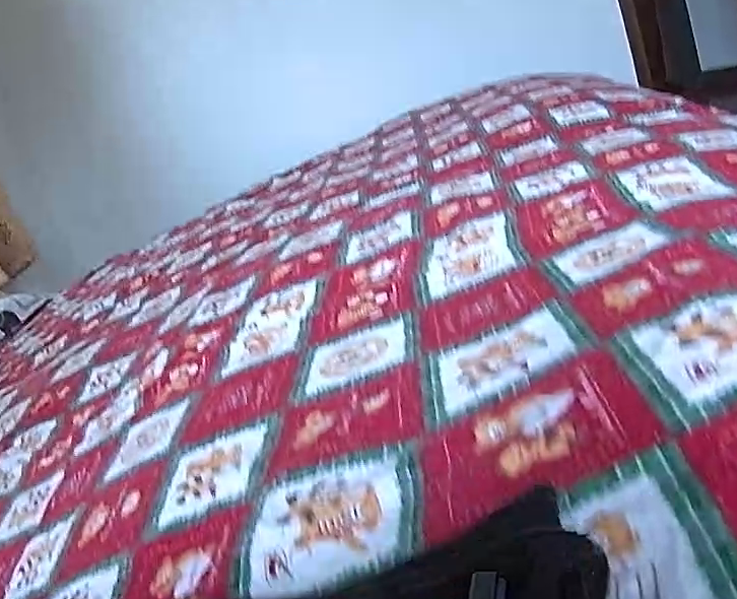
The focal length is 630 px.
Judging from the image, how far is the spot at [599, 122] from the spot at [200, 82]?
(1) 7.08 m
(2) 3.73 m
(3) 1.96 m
(3)
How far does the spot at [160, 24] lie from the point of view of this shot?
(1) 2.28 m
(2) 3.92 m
(1)
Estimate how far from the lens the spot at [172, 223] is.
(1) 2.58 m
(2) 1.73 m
(1)
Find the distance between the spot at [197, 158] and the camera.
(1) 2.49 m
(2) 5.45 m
(1)
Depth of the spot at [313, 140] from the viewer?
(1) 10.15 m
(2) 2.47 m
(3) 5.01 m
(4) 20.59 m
(2)
